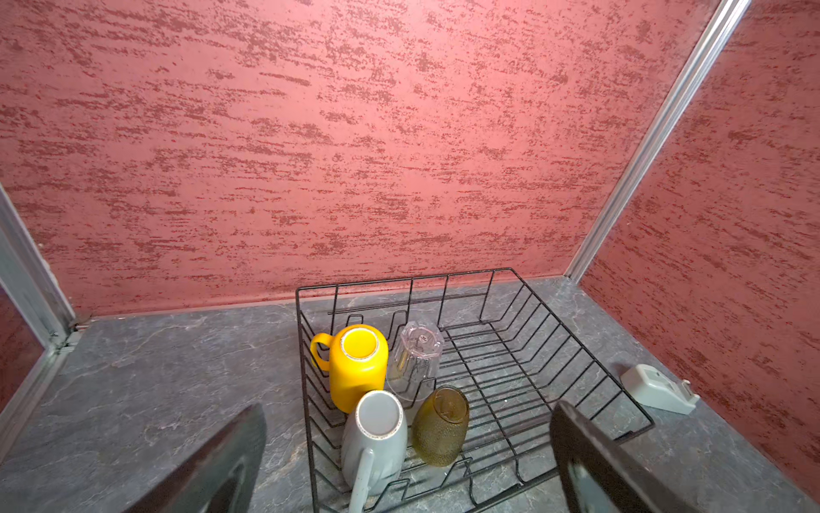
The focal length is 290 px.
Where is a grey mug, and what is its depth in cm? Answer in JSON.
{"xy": [374, 439], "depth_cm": 29.4}
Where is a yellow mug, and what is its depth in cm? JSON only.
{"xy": [357, 366], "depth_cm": 36.5}
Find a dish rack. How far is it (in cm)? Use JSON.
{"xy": [516, 360], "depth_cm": 56.1}
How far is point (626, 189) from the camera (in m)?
0.77
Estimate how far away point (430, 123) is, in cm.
50.5
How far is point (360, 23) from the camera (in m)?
0.40
